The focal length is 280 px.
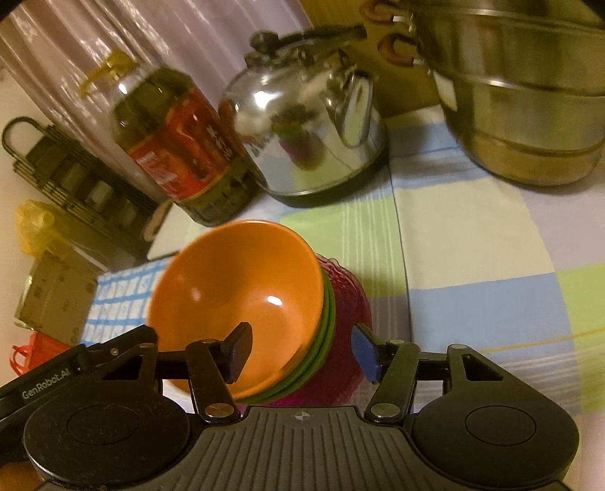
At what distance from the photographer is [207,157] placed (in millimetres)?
395

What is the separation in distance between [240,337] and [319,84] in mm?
295

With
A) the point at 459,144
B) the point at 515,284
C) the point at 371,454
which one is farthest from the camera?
the point at 459,144

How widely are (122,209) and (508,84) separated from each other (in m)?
2.317

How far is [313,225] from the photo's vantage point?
0.393 metres

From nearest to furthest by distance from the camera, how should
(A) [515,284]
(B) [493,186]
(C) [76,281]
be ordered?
(A) [515,284] → (B) [493,186] → (C) [76,281]

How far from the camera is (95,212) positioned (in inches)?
63.52

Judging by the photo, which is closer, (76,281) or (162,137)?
(162,137)

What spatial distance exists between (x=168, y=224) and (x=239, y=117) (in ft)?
3.823

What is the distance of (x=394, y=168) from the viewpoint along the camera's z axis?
1.236 feet

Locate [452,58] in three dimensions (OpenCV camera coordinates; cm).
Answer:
(15.4, -20.7, 20.1)

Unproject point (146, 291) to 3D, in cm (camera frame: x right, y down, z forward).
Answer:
(-61.6, 12.0, 100.7)

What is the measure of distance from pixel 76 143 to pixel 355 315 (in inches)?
91.39

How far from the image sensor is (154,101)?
309 millimetres

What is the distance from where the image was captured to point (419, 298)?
0.269m

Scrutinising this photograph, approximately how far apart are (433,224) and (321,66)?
22.7 centimetres

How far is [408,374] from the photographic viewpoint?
7.3cm

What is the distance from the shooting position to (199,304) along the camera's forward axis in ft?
0.801

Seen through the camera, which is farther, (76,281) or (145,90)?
(76,281)

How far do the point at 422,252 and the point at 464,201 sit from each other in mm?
90

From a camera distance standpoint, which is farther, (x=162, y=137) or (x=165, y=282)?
(x=162, y=137)

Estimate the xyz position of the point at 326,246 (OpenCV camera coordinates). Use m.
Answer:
(0.033, -0.019, 0.363)

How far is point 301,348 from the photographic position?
17.1 centimetres
